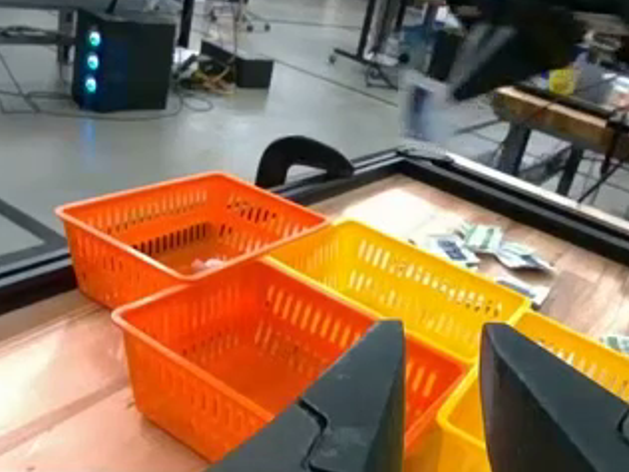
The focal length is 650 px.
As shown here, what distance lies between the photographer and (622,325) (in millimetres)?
536

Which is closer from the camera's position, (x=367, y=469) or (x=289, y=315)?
(x=367, y=469)

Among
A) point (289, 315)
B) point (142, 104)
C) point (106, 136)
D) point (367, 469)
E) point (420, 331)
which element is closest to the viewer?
point (367, 469)

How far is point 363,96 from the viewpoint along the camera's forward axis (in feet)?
13.348

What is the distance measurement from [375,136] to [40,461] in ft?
10.616

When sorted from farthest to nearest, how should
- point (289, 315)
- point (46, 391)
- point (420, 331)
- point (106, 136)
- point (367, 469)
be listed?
point (106, 136)
point (420, 331)
point (289, 315)
point (46, 391)
point (367, 469)

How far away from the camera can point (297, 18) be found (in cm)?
446.8

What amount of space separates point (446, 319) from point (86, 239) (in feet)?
0.806

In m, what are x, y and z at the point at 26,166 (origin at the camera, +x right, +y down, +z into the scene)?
(-0.995, -0.242, 2.374)

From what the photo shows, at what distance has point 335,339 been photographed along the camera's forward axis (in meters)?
0.387

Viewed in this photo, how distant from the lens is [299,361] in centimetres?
39.9

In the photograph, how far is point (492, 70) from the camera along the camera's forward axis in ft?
1.378

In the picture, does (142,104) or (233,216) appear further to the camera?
(142,104)

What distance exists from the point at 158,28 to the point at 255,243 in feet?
9.272

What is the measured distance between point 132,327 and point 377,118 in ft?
11.596

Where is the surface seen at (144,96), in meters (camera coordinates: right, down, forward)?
(-0.794, -0.659, 3.172)

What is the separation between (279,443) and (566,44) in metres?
0.406

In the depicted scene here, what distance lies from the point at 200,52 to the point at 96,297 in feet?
11.019

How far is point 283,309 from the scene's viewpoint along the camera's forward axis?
1.327ft

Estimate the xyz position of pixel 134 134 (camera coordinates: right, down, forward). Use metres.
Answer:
(-0.761, -0.434, 2.873)

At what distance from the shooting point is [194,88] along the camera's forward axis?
3.604m

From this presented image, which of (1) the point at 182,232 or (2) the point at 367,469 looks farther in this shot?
(1) the point at 182,232

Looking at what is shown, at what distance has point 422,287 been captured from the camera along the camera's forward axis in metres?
0.468
